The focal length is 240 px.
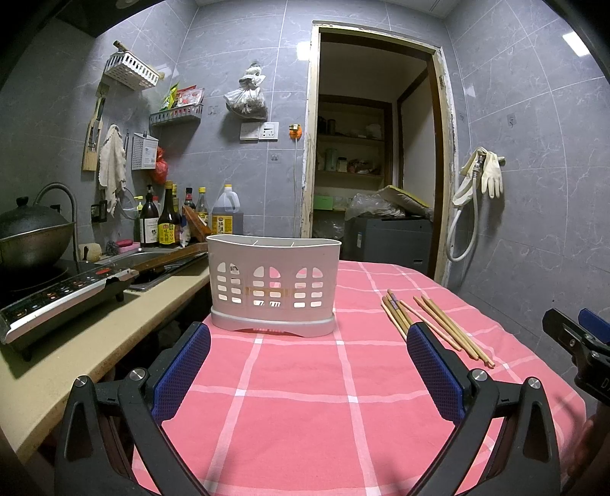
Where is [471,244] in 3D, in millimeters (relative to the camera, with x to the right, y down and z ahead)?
(790, -64, 922)

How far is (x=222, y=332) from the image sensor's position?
306 mm

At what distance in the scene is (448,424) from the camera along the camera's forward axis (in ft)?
0.467

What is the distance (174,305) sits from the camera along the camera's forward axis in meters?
0.374

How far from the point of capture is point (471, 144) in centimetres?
90.1

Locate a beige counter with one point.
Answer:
(95, 324)

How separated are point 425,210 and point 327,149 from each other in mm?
1241

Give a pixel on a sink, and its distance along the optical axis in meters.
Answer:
(130, 259), 0.694 meters

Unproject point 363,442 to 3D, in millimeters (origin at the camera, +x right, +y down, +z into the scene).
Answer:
(46, 148, 141)

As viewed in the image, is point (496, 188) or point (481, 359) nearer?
point (481, 359)

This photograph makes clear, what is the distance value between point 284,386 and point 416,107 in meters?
2.124

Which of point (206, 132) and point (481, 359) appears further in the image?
point (206, 132)

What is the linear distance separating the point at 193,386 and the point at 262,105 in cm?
101.7

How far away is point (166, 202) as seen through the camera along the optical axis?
2.622ft

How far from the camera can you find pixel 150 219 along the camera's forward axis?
78.8cm

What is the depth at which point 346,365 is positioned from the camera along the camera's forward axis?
248mm

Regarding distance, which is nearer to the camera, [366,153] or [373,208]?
[373,208]

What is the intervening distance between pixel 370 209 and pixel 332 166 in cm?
93.7

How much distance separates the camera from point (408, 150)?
5.911 ft
